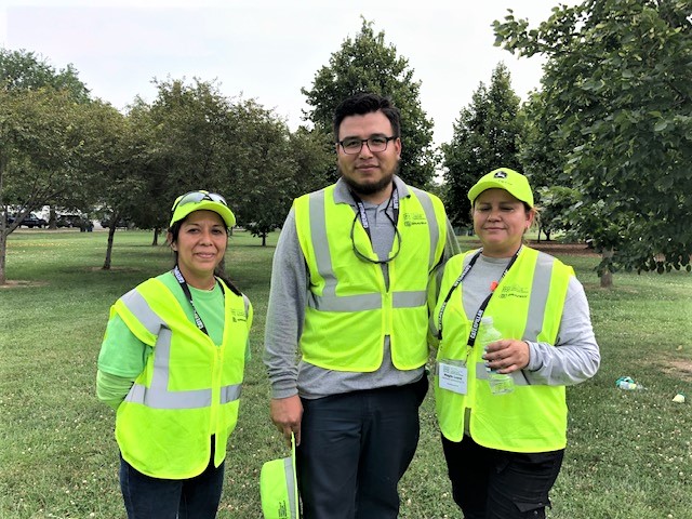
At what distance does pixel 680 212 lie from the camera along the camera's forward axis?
18.7 feet

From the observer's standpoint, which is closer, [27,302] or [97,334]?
[97,334]

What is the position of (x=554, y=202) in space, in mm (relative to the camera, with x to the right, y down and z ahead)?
(2575, -702, 6602)

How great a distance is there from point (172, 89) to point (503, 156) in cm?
1861

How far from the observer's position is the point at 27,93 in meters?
15.9

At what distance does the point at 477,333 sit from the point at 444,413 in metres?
0.45

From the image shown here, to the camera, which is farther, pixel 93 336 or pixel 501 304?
pixel 93 336

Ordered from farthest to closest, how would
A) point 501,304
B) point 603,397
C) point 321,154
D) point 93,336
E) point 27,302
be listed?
point 321,154 → point 27,302 → point 93,336 → point 603,397 → point 501,304

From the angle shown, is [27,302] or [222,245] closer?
[222,245]

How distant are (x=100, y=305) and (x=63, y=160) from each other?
5.01m

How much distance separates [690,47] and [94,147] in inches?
614

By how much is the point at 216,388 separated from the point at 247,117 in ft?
46.3

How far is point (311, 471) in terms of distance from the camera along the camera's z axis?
2.57m

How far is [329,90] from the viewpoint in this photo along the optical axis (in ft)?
87.6

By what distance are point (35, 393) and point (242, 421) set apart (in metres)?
2.82

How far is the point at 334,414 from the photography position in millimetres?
2545

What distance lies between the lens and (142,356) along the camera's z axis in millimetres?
2395

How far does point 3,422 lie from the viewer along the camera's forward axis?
5.59 meters

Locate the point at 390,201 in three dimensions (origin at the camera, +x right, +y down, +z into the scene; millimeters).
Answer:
(231, -298, 2746)

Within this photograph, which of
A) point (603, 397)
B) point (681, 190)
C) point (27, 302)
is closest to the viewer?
point (681, 190)

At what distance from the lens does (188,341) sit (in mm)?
2408

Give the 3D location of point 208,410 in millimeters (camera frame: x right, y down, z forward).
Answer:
(-639, 700, 2475)

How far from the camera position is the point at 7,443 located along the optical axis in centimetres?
501
